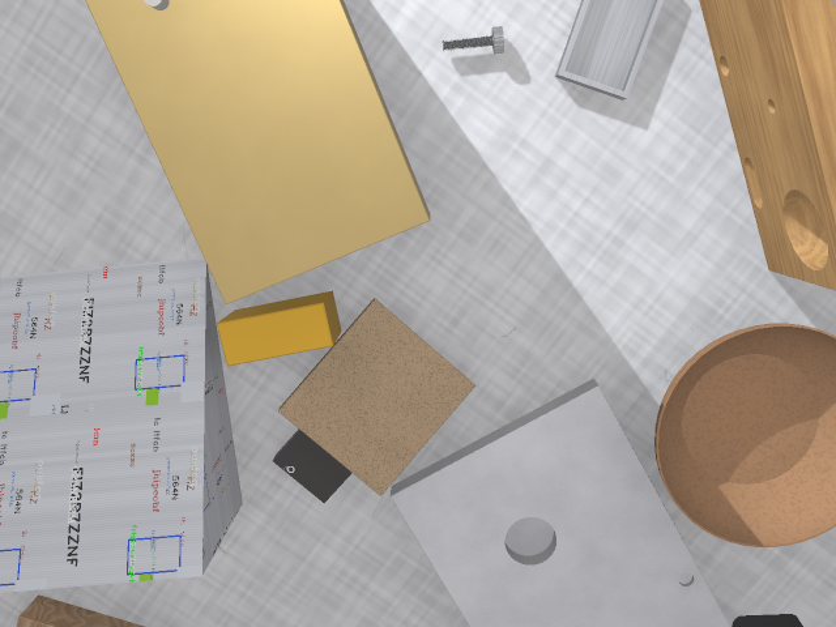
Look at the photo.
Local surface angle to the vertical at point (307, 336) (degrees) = 90
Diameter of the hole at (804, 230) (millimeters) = 44
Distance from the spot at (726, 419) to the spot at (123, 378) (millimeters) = 365
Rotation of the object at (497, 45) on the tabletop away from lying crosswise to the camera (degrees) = 6
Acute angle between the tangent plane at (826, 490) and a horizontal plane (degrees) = 51
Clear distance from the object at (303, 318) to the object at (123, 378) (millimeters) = 13
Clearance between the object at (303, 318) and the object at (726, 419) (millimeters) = 191
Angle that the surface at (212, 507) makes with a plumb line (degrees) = 0
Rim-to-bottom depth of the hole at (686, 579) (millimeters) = 3
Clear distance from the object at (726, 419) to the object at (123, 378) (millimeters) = 255
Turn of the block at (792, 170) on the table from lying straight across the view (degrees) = 71
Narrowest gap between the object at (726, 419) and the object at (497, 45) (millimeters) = 203
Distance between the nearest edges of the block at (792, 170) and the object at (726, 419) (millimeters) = 26
